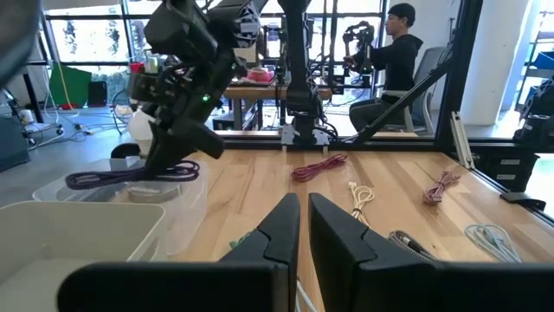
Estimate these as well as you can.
Which is the closer of the two, the spot at pixel (478,18) or the spot at pixel (339,13)?
Answer:
spot at pixel (478,18)
What's the range from the camera to the spot at pixel (518,81) (feet)? Leave out the unit.
Answer:
11.8
What's nearer the camera in this picture, the spot at pixel (461,227) or the spot at pixel (67,20)?
Answer:
spot at pixel (461,227)
How far apart, point to point, are the spot at pixel (440,39) and the spot at pixel (339,13) (feet)? Leave out the unit.
Answer:
4.3
Using depth, how far is the spot at pixel (67,20) from the spot at pixel (478,18) (feet)? Leave out the unit.
Answer:
17.8
Which of the spot at pixel (440,39) and the spot at pixel (189,241) is the camera farther from?
Answer:
spot at pixel (440,39)
